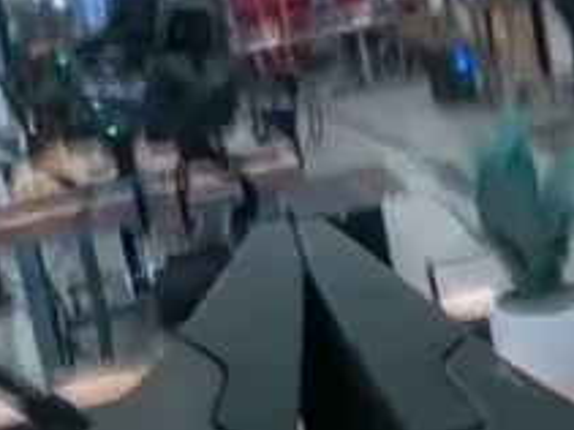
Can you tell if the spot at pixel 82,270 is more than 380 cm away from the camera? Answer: no
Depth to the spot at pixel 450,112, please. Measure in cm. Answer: Its depth is about 464.8 cm.
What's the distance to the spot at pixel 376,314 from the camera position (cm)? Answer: About 8.4 cm.
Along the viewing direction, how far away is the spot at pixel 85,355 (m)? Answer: The spot at pixel 85,355 sits about 1.939 m away.
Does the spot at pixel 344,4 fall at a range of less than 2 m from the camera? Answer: no
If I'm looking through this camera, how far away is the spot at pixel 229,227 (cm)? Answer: Close to 88.6 cm.
